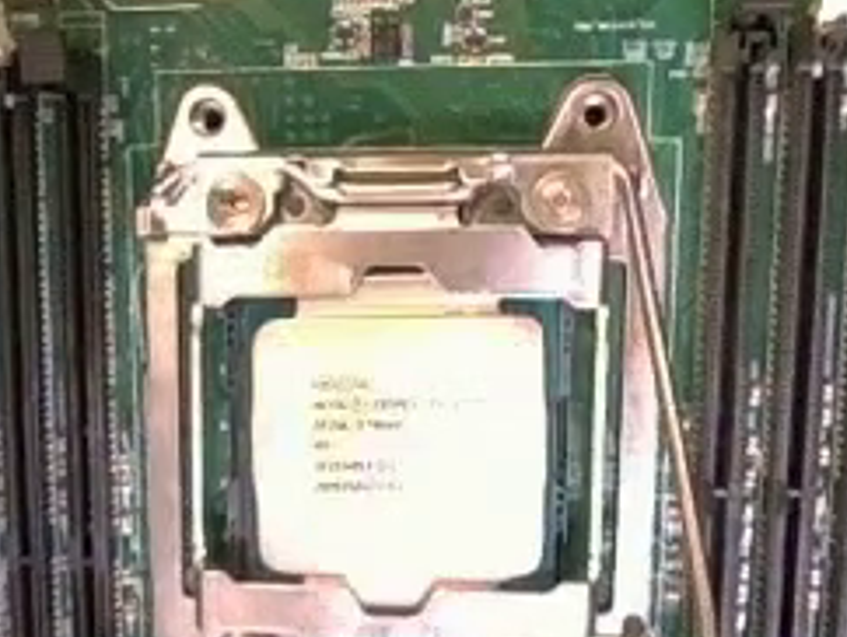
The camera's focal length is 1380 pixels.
<question>For a two-finger grasp, how wide is the cpu?</question>
<answer>1.7 inches</answer>
<question>Camera-to-cpu range?</question>
<answer>7.9 inches</answer>
